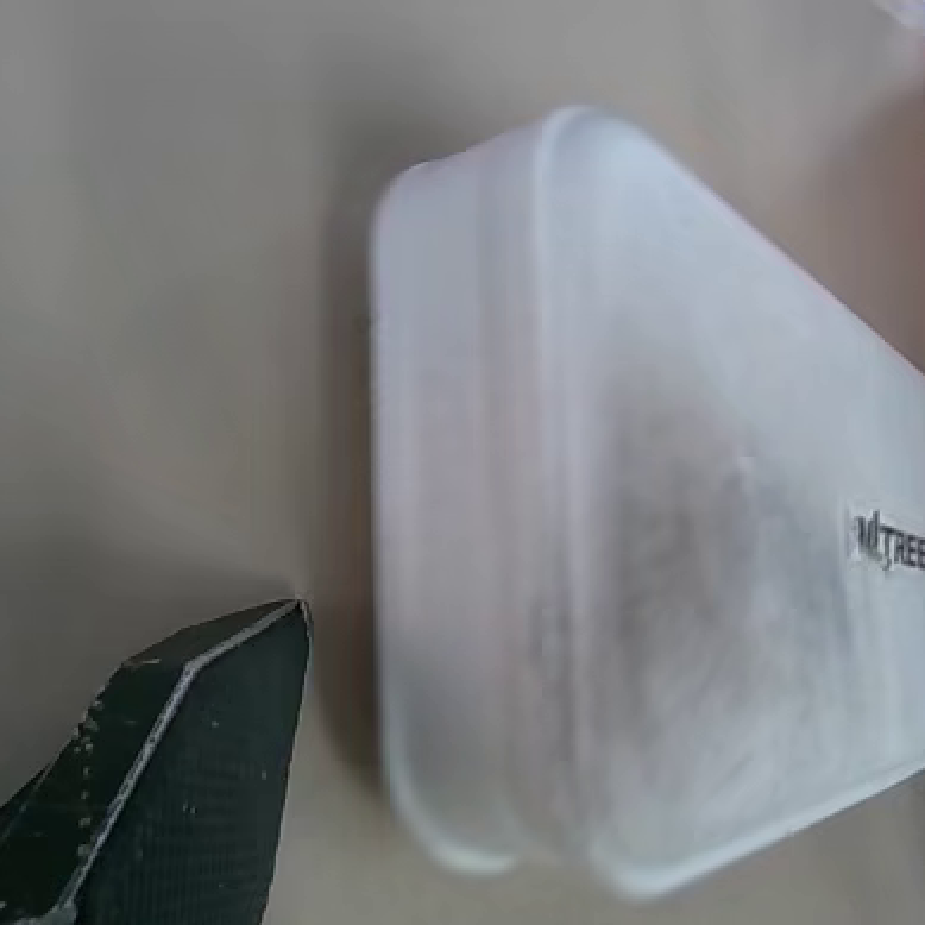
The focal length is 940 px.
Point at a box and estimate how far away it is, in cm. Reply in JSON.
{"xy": [662, 524], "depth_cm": 9.8}
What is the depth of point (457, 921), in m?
0.116
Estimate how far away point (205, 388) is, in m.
0.095
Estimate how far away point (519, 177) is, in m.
0.099
